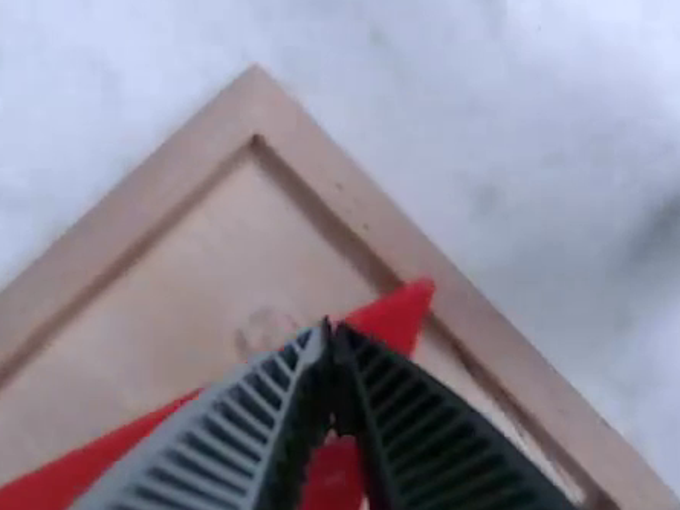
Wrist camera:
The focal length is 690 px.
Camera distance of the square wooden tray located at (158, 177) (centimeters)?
12.1 cm.
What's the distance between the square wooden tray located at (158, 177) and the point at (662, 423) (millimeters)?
106 mm.
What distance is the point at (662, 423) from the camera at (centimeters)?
13.4 cm.
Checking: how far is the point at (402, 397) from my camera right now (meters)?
0.104 m.
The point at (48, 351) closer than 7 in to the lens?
Yes.
